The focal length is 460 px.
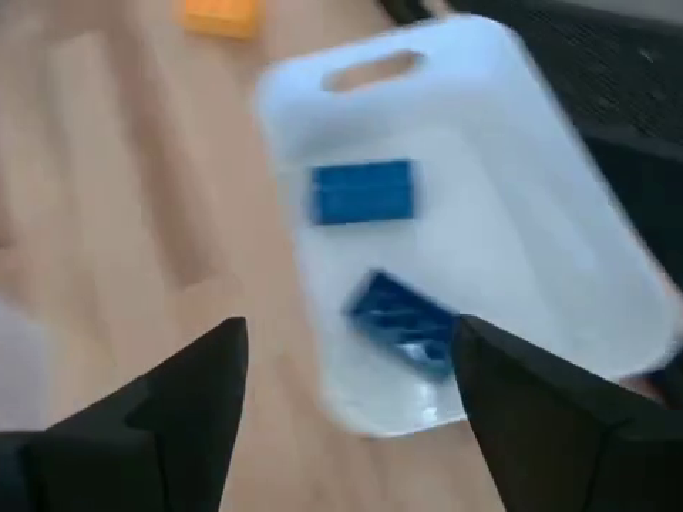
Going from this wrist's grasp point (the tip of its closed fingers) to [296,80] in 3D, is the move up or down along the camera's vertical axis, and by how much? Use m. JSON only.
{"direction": "up", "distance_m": 0.112}

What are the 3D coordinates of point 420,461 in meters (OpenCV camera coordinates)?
(0.039, 0.103, 0.234)

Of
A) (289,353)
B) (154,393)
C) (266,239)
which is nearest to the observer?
(154,393)

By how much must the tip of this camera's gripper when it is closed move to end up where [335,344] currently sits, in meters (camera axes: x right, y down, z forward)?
(-0.006, 0.031, 0.150)

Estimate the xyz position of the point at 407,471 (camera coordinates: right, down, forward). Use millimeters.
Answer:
(33, 108, 233)

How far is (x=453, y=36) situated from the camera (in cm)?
25.1

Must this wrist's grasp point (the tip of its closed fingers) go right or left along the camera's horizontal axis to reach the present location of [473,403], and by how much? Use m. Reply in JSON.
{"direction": "right", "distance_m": 0.024}

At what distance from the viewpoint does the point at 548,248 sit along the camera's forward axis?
256mm

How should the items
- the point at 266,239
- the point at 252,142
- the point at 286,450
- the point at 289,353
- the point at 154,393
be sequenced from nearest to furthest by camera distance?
the point at 154,393
the point at 286,450
the point at 289,353
the point at 266,239
the point at 252,142

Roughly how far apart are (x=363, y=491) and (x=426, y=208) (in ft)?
0.530

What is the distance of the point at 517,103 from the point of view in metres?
0.254

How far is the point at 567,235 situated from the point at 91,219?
0.296 m

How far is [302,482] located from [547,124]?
0.716 ft

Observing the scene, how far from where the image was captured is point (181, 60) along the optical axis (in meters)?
0.361

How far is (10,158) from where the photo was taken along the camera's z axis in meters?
0.335

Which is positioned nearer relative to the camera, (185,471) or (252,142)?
(185,471)

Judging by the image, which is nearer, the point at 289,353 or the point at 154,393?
the point at 154,393

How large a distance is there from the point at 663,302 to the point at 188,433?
7.32 inches

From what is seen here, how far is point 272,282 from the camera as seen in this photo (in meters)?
0.279

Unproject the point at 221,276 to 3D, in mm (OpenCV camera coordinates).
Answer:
(-76, 13, 284)

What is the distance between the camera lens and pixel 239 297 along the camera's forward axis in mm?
277

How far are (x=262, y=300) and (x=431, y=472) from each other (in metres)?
0.130

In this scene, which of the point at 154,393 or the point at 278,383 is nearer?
the point at 154,393

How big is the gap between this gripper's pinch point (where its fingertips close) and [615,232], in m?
0.155

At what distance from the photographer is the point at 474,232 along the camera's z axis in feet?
0.906

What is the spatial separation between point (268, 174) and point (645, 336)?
0.746 ft

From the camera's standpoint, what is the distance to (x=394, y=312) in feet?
0.771
